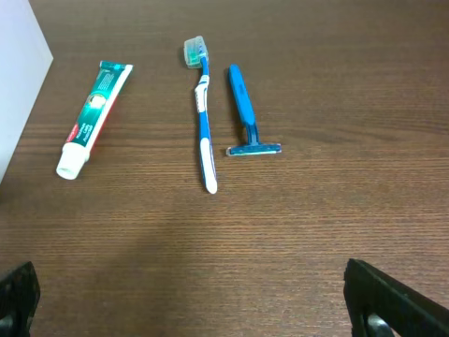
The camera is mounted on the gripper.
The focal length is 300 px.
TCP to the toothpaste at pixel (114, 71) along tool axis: 25.0 centimetres
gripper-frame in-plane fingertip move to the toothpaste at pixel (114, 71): 7.2 centimetres left and 3.2 centimetres up
